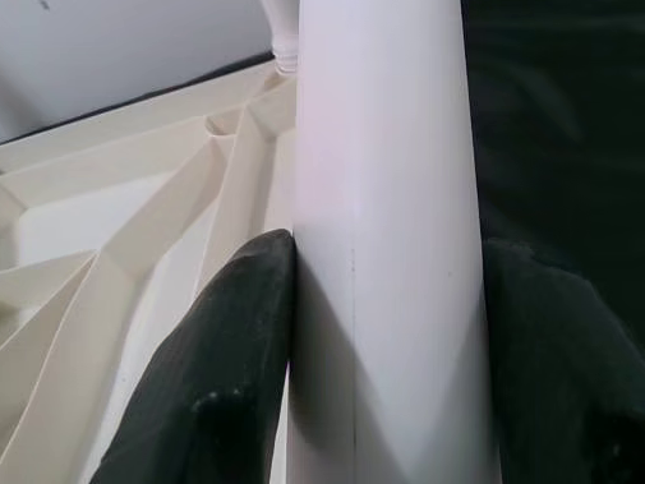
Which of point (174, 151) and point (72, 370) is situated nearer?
point (72, 370)

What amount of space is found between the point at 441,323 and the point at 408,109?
0.035 meters

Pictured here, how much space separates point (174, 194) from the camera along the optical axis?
0.983 feet

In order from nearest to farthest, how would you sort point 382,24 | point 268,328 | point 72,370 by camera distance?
point 268,328, point 382,24, point 72,370

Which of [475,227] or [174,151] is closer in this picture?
[475,227]

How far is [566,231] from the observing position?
208 mm

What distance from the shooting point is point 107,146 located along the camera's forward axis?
35.4 cm

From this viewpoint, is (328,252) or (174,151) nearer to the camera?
(328,252)

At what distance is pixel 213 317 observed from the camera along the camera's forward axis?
66 mm

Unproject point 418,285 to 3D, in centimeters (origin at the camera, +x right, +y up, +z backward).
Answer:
(1.4, -0.6, -7.4)

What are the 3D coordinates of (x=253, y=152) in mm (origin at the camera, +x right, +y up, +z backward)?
(-41, 53, -303)

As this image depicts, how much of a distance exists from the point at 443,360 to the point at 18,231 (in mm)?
366

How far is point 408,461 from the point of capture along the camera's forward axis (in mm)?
69

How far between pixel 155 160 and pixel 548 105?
0.811ft

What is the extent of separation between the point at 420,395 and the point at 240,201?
0.216 meters

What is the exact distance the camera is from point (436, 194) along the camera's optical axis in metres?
0.080

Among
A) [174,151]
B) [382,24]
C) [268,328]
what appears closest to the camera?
[268,328]

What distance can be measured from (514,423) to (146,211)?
10.12 inches

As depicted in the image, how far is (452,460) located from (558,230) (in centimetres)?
16.4

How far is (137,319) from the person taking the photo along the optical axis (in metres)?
0.262

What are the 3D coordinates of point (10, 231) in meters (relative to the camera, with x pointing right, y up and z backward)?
(-0.215, 0.008, -0.365)

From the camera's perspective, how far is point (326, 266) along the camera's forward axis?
0.258 ft

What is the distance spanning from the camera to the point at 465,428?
0.238ft
